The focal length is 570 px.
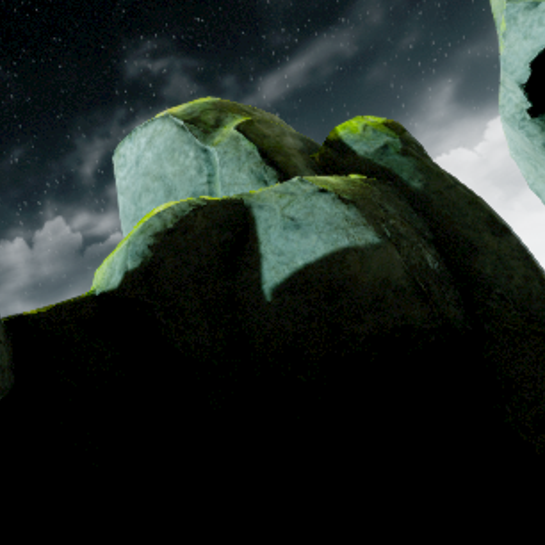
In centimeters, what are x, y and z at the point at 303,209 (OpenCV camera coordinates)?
(22, -51, 431)

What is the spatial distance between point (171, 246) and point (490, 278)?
2.52 metres

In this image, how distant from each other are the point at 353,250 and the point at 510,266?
1502mm

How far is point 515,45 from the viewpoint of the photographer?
6723 mm

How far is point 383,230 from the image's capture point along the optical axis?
4.10 metres

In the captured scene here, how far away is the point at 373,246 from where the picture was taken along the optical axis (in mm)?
4072

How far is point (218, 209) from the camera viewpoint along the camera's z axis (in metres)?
4.52

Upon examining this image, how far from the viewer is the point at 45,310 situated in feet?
14.2

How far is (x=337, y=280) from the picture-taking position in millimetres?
4083

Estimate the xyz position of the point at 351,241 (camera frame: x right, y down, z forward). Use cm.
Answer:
(54, -25, 411)

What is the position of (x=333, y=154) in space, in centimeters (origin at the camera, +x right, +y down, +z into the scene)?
(58, -119, 556)

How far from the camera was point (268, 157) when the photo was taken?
528cm

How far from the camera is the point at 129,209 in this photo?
6.33 metres

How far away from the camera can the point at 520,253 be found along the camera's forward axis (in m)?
4.87
